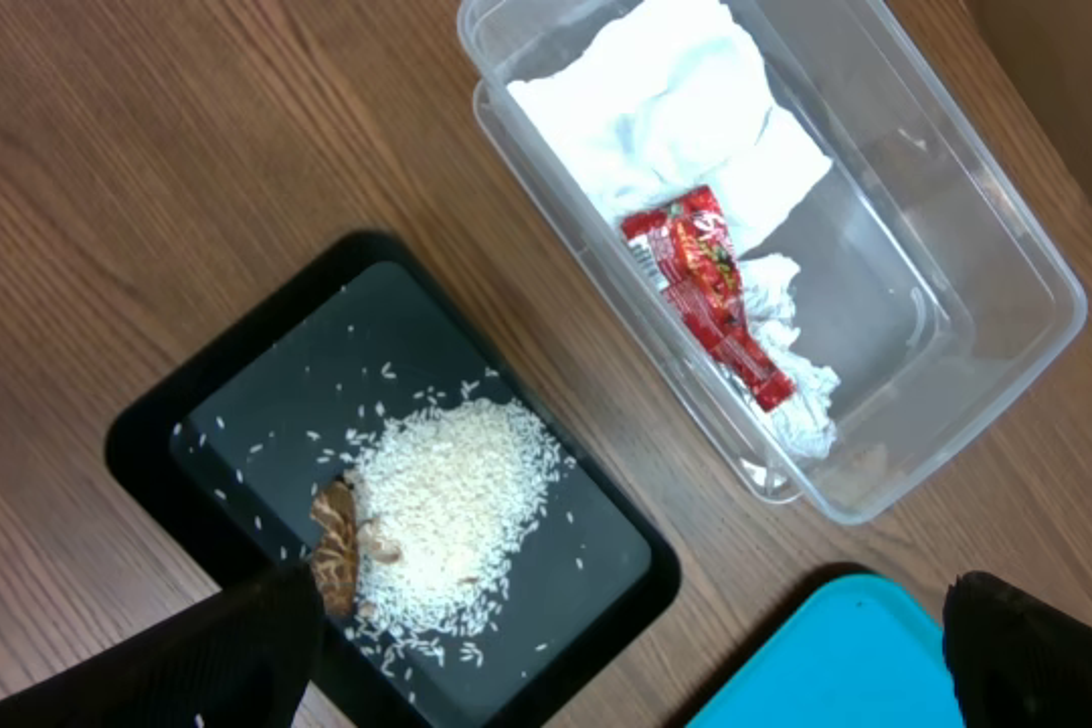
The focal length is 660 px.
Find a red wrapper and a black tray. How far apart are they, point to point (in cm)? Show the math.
Red wrapper: pixel (716, 294), depth ~ 37.6 cm
Black tray: pixel (150, 435), depth ~ 36.1 cm
Gap across the image ~ 32.6 cm
Depth gap = 37.6 - 36.1 = 1.5 cm
Distance = sqrt(gap across the image**2 + depth gap**2) = sqrt(32.6**2 + 1.5**2) = 32.6 cm
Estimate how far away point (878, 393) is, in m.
0.432
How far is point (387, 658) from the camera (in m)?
0.381
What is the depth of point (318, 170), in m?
0.382
